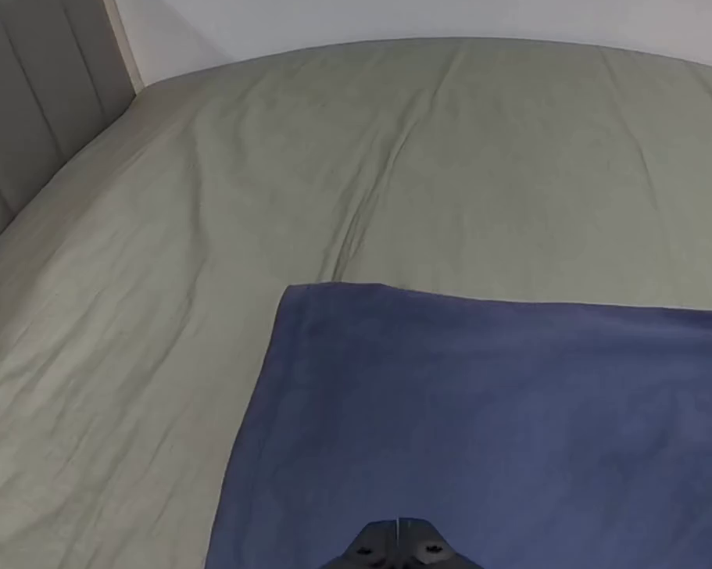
Operator: Say how far the surface at (434, 499) is from the surface at (427, 328).
Robot: About 11.7 cm
Operator: In terms of distance to the camera, which is greater: the surface at (345, 216) or the surface at (278, 140)?
Robot: The surface at (278, 140)
Operator: Pick the nearer of the surface at (214, 169) and the surface at (434, 499).
Robot: The surface at (434, 499)
Operator: What distance separates the surface at (148, 536) from the camera?
Robot: About 21.0 cm
Operator: How far does the surface at (427, 328) lie from the point of view of this shot?
Robot: About 29.0 cm
Operator: Give me the direct distance from the surface at (345, 216) to the surface at (706, 37).
Robot: About 99.6 cm
Operator: Work out how far the surface at (706, 37) is from the camera's viewpoint.
Robot: About 70.2 cm
